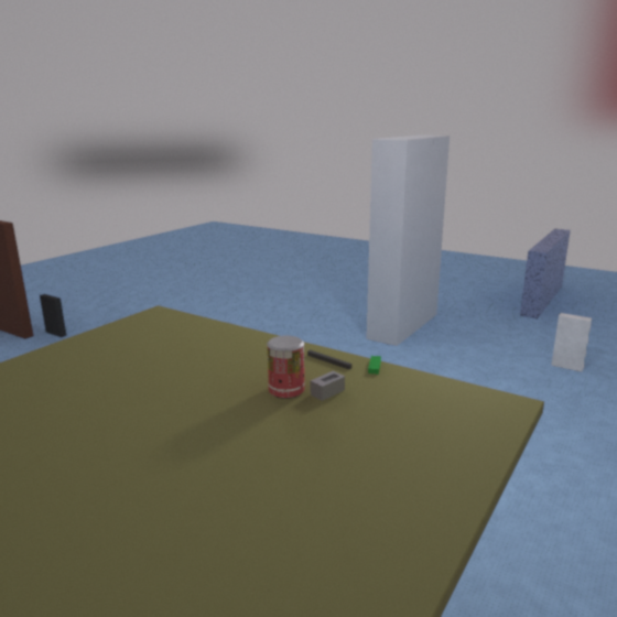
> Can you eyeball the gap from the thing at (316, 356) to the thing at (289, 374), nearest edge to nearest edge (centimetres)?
12.6
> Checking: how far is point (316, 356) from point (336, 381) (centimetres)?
17.8
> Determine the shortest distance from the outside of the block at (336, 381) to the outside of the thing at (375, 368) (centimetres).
9.2
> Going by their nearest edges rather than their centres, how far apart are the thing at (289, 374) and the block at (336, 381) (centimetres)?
1.5
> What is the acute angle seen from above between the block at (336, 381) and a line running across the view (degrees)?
43
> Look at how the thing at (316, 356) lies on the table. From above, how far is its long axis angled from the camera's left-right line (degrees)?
40
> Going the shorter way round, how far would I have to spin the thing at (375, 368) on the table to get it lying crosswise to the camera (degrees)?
79
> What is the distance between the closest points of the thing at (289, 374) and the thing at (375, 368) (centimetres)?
15.6
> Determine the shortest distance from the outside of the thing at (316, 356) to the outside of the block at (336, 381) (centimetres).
8.0
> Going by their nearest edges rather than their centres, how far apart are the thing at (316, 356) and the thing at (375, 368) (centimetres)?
3.8
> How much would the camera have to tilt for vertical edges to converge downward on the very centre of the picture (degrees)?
71
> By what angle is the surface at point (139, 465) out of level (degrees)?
0
